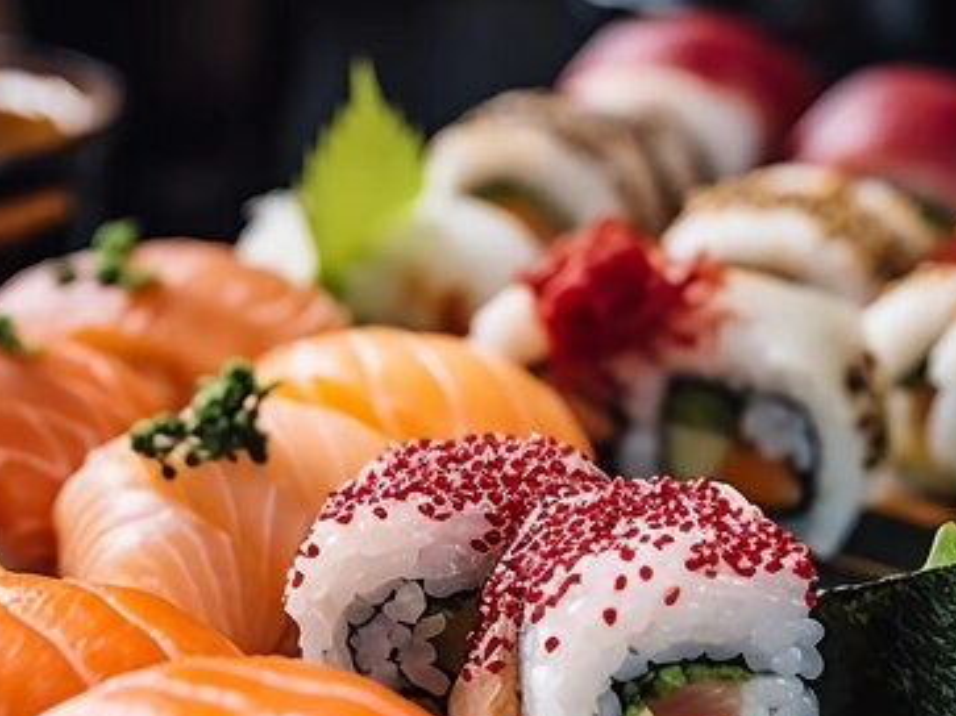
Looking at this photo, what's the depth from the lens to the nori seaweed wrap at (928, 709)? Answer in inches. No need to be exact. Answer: ~13 inches
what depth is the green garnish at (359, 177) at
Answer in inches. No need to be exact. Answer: ~19 inches
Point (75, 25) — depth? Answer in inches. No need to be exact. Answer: ~20 inches
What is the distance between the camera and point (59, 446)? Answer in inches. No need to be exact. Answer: ~16 inches
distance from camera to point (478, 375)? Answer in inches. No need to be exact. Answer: ~16 inches
